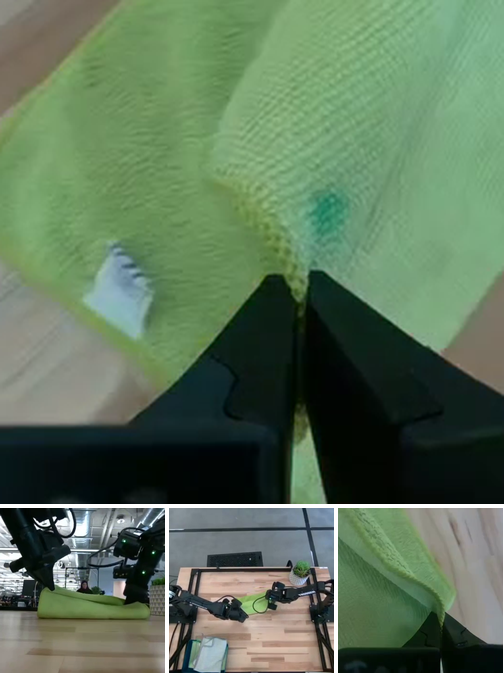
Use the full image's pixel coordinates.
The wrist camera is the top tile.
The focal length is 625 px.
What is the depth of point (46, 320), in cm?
18.0
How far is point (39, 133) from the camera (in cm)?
19.6
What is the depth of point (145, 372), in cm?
17.5
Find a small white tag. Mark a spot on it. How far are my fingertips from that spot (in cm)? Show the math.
Where the fingertips would meet: pixel (293, 301), depth ≈ 11.0 cm
Small white tag: pixel (118, 293), depth ≈ 18.1 cm
Forward = object depth - fingertip depth = 18.1 - 11.0 = 7.1 cm
Right of the fingertips ≈ -4.4 cm
Down from the fingertips ≈ 1.0 cm
Distance = √(forward² + right² + down²) = √(7.1² + (-4.4)² + 1.0²) = 8.4 cm
